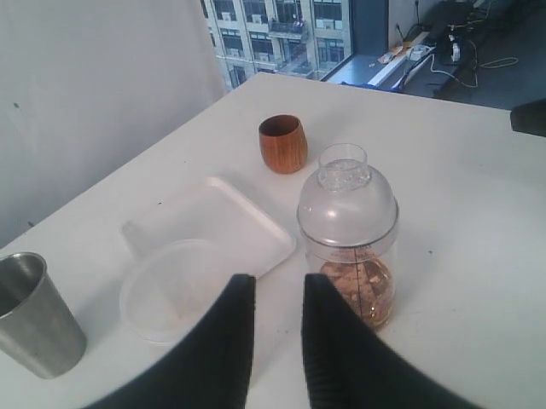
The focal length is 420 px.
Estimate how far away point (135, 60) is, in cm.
82.0
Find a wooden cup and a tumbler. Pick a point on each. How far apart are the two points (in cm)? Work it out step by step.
Wooden cup: at (282, 143), depth ≈ 65.2 cm
Tumbler: at (31, 316), depth ≈ 40.7 cm
Difference across the image ≈ 31.3 cm
Depth difference = 65.2 − 40.7 = 24.5 cm
Distance = √(difference across the image² + depth difference²) = √(31.3² + 24.5²) = 39.7 cm
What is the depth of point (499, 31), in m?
2.367
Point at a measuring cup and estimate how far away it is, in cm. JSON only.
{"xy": [350, 273], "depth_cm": 35.8}
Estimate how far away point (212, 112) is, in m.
0.908
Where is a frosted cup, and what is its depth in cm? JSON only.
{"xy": [165, 290], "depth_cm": 53.8}
